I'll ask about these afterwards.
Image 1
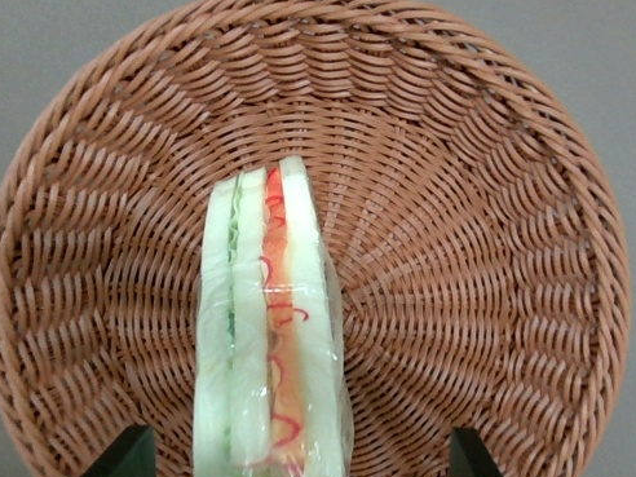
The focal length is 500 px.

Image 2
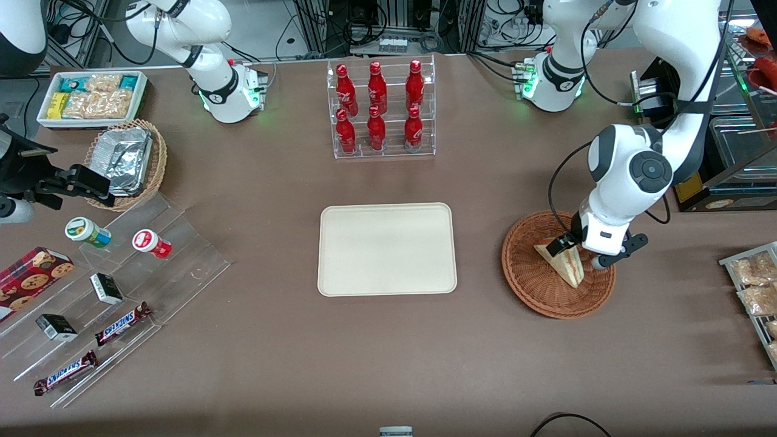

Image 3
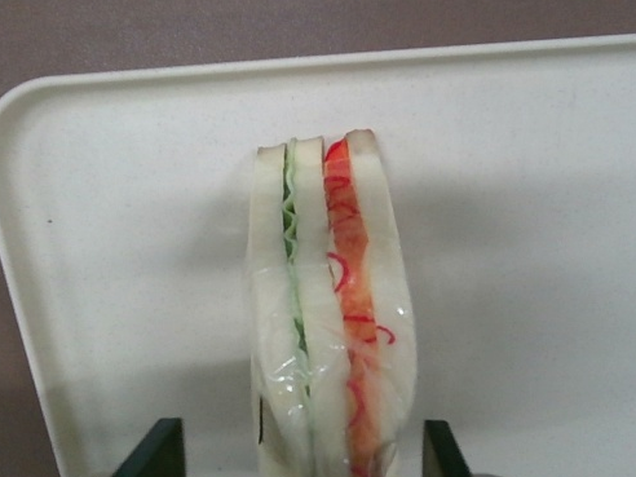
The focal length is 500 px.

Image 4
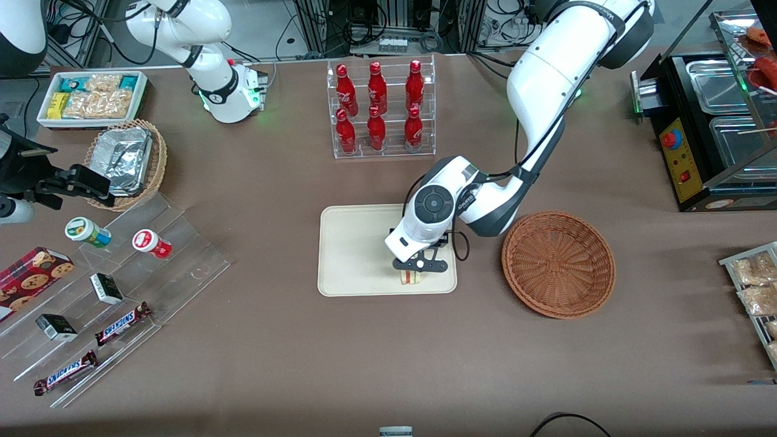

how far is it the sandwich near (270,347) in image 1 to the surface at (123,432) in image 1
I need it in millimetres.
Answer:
54 mm
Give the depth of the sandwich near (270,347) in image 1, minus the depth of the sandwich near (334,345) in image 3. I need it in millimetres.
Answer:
27 mm
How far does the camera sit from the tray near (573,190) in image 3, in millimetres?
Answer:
212 mm
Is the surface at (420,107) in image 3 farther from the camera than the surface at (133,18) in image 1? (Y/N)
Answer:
N
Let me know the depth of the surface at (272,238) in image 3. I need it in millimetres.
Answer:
175 mm
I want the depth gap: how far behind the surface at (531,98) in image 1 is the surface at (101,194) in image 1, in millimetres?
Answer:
38 mm
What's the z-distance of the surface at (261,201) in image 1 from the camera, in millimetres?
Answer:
211 mm
